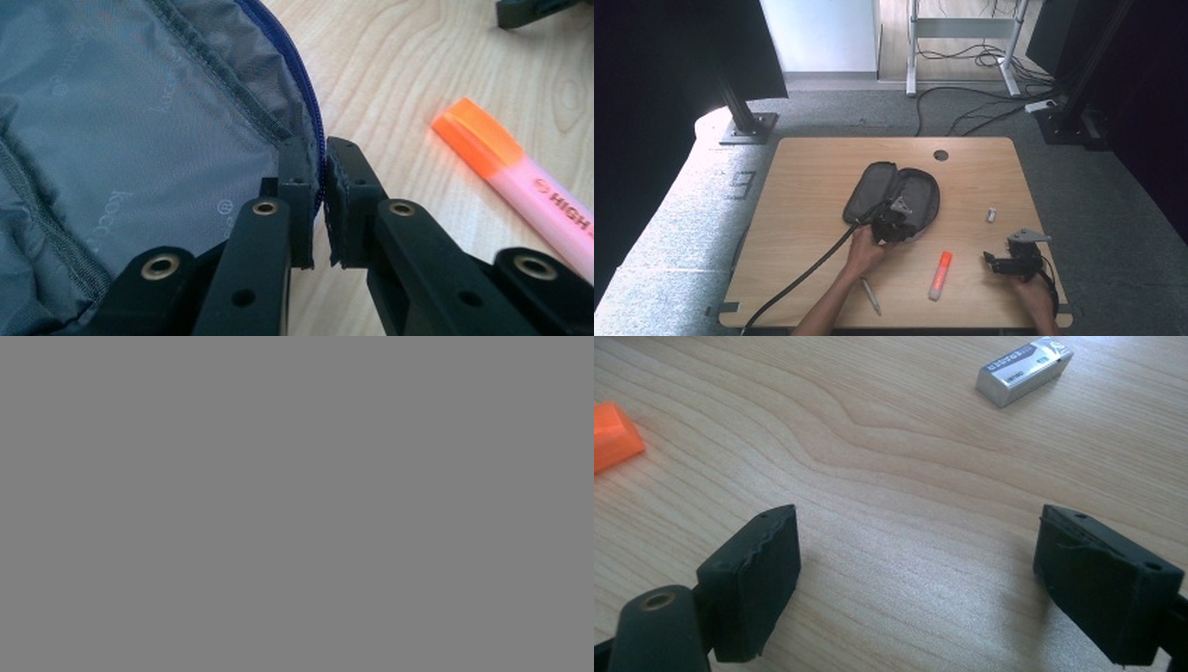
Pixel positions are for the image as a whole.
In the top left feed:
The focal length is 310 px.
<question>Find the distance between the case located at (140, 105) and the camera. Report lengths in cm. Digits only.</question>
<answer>13.1</answer>
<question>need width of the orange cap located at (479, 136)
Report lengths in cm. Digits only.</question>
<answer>2.4</answer>
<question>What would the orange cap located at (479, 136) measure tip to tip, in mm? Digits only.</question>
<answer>39</answer>
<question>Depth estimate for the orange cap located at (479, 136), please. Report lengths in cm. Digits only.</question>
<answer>15.2</answer>
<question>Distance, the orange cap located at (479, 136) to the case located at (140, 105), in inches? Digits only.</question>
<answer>6.3</answer>
